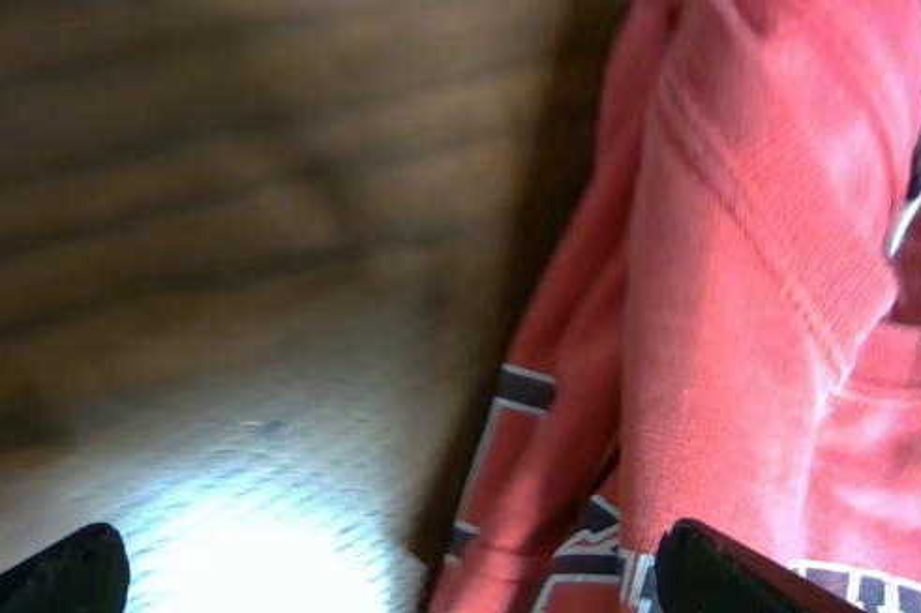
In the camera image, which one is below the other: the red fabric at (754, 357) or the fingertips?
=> the fingertips
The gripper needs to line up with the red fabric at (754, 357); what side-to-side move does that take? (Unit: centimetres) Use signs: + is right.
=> 7.4
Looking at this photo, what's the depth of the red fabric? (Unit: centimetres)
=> 12.2
